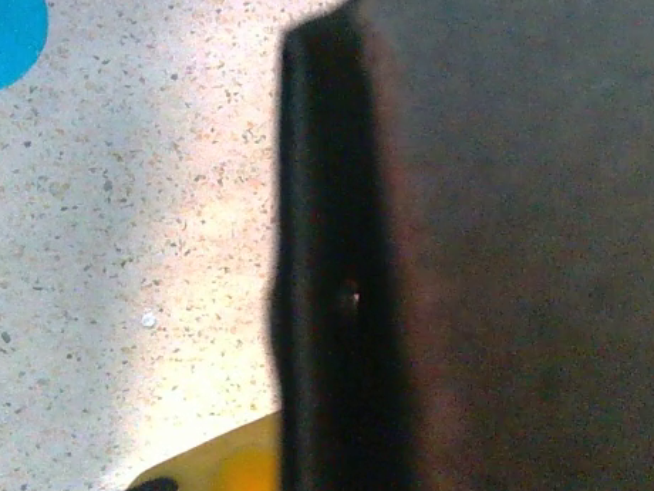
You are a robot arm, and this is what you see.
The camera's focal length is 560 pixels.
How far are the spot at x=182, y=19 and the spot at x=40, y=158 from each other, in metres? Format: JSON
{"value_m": 0.095}

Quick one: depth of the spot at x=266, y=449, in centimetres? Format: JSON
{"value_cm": 7.2}

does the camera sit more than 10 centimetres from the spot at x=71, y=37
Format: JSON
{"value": true}

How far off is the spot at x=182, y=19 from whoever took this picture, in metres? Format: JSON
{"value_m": 0.273}

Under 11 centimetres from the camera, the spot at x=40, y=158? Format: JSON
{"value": false}

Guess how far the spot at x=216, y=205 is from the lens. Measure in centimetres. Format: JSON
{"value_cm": 29.5}

